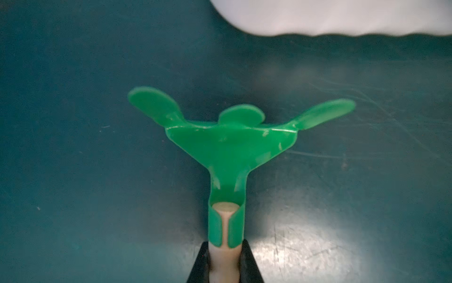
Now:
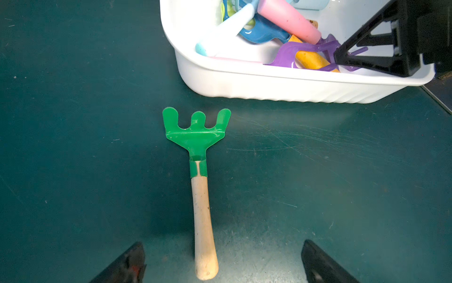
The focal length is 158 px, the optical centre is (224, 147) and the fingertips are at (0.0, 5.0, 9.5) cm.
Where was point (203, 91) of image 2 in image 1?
[250, 23]
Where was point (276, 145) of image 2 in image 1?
[400, 149]
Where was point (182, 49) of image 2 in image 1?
out of view
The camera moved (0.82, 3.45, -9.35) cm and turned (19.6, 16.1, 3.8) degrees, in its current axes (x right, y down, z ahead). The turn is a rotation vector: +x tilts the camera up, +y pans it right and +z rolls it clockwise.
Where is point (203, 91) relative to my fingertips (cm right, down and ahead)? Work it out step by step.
Same point in image 1: (250, 23)
Lens distortion: small
Corrected for the turn = (250, 23) rotated by (-19.6, -16.1, -3.8) degrees = (199, 94)
Disparity in x = 199 - 203 = -4 px, too small to triangulate
Depth ≈ 17.9 cm
Right of the camera ≈ -2.4 cm
Down from the camera ≈ -6.0 cm
Offset = (right, down, depth) - fingertips = (-2.4, -6.0, 17.9) - (0.0, 5.0, 9.5) = (-2.4, -11.0, 8.4) cm
Is that point where the fingertips would close? no
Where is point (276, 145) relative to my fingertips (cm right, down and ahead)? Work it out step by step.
Same point in image 1: (400, 149)
Lens distortion: small
Corrected for the turn = (400, 149) rotated by (-19.6, -16.1, -3.8) degrees = (329, 190)
Disparity in x = 329 - 276 = 53 px
Pixels from centre = 329 - 224 = 105 px
Depth = (focal length * move right - pixels from centre * move ahead) / disparity = (158 * 0.82 - 105 * (-9.35)) / 53 = (129.56 - (-981.75)) / 53 = 1111.31 / 53 = 21.0 cm
Right of the camera = (x - centre x) * depth / focal length = (276 - 224) * 21.0 / 158 = 6.9 cm
Down from the camera = (y - centre y) * depth / focal length = (145 - 147) * 21.0 / 158 = -0.3 cm
Offset = (right, down, depth) - fingertips = (6.9, -0.3, 21.0) - (0.0, 5.0, 9.5) = (6.9, -5.3, 11.5) cm
Is that point where the fingertips would close? no
